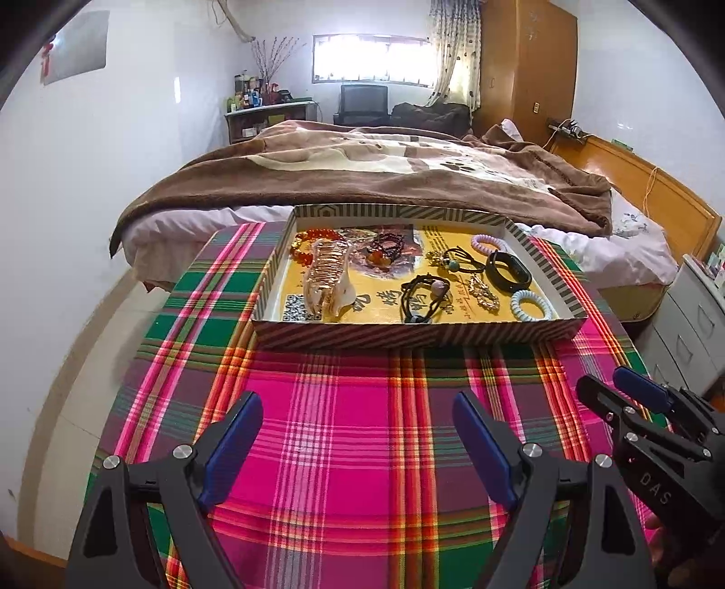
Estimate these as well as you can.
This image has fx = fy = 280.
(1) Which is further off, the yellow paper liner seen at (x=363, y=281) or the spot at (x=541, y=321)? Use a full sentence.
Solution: Of the yellow paper liner seen at (x=363, y=281) and the spot at (x=541, y=321), the more remote from the camera is the yellow paper liner seen at (x=363, y=281).
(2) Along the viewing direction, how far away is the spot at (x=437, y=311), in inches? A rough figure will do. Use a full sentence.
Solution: The depth of the spot at (x=437, y=311) is 10 in.
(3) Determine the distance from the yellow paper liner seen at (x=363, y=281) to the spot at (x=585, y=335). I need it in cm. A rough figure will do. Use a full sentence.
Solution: The distance of the yellow paper liner seen at (x=363, y=281) from the spot at (x=585, y=335) is about 27 cm.
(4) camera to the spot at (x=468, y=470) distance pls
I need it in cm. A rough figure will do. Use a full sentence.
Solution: The estimated depth of the spot at (x=468, y=470) from the camera is 16 cm.
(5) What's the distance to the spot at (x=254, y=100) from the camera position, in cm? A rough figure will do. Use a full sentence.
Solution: Relative to the camera, the spot at (x=254, y=100) sits at a depth of 171 cm.
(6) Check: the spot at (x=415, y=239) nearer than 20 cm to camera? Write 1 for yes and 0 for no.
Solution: 0
